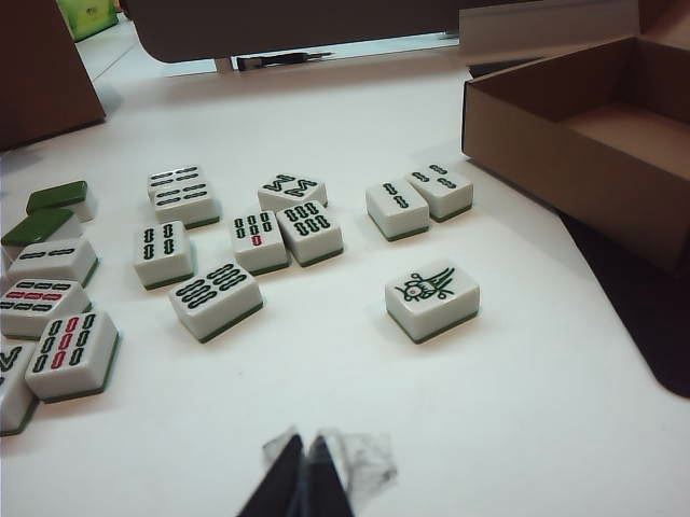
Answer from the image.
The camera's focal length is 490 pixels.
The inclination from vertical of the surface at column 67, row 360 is 87 degrees.
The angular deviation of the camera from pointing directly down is 52 degrees.
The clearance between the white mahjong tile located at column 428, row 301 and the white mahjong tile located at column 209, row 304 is 0.076 metres.
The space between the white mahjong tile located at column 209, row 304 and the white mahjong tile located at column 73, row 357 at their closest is 0.033 metres.
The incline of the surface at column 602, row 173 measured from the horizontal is 89 degrees.
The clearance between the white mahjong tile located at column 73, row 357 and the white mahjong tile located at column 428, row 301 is 0.154 metres.
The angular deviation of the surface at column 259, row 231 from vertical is 90 degrees.
